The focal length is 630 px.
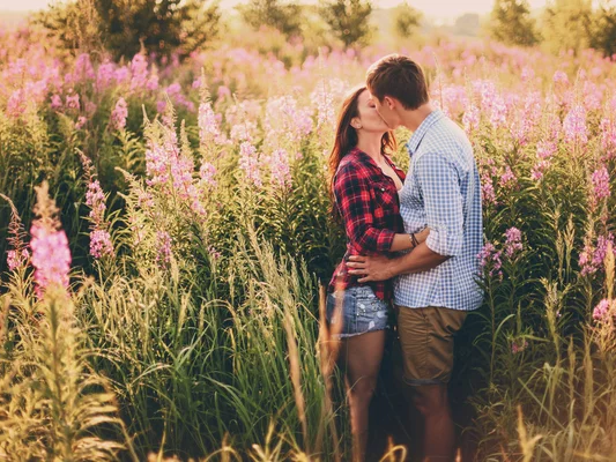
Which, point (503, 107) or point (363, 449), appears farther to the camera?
point (503, 107)

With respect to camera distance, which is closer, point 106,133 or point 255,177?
point 255,177

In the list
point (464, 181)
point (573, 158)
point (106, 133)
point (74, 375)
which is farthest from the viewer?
point (106, 133)

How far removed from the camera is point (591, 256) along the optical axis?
3.67m

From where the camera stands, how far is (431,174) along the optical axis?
3.43 m

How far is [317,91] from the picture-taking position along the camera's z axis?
6078 millimetres

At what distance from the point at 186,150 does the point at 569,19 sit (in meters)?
20.5

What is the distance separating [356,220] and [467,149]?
2.48 feet

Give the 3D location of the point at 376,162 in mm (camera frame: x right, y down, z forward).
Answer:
(430, -434, 3970)

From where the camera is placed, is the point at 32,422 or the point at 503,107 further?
the point at 503,107

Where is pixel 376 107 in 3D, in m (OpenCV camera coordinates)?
(0.41, -0.74, 3.78)

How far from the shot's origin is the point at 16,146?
21.8 ft

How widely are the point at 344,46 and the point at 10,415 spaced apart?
21.2 metres

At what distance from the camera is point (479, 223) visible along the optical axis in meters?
3.83

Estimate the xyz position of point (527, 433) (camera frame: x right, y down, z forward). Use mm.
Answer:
(1157, 1069, 3311)

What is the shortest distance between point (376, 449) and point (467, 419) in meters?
0.67

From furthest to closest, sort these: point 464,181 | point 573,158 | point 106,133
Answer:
point 106,133 > point 573,158 > point 464,181

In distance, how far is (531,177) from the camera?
15.7 feet

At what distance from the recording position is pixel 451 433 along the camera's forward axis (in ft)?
12.4

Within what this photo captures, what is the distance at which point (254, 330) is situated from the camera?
4024 mm

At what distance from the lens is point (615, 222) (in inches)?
172

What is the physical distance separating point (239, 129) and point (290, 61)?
14140mm

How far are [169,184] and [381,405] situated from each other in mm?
2269
